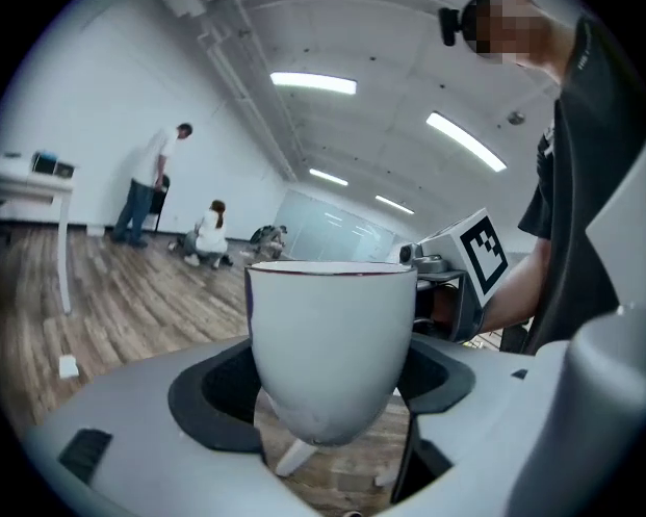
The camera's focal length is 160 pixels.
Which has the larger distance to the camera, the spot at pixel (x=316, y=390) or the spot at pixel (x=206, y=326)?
The spot at pixel (x=206, y=326)
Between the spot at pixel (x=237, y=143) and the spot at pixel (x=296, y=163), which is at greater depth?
The spot at pixel (x=296, y=163)
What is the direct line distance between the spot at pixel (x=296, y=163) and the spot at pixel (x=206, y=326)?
535 centimetres
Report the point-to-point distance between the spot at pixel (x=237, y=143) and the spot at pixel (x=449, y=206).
602 centimetres
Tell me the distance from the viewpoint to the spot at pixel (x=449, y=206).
391 centimetres
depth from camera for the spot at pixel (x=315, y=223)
548 centimetres
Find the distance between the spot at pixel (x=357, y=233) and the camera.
537 centimetres
